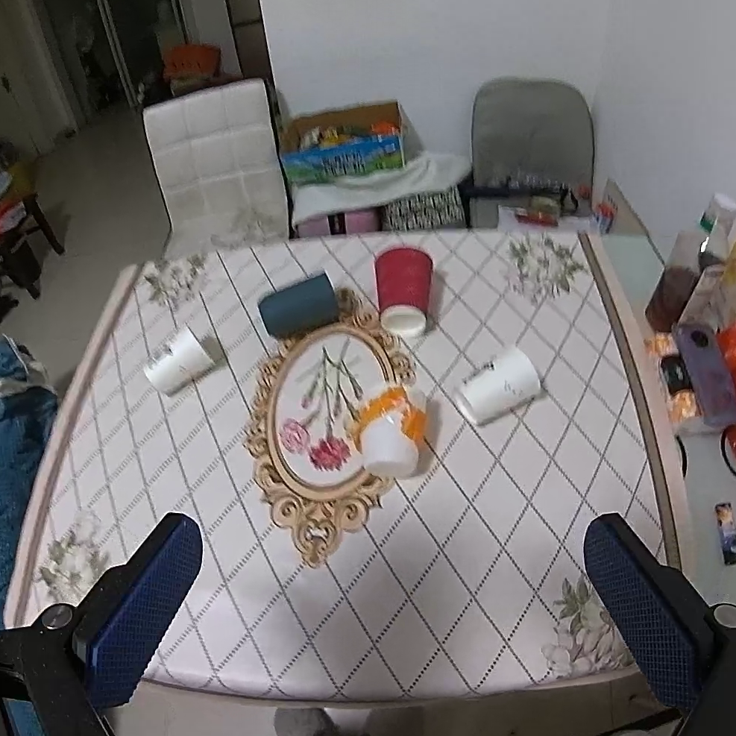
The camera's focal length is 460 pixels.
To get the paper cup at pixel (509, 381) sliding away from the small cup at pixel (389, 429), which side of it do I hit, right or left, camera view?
left
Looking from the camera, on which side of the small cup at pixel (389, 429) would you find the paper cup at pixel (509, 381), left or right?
right
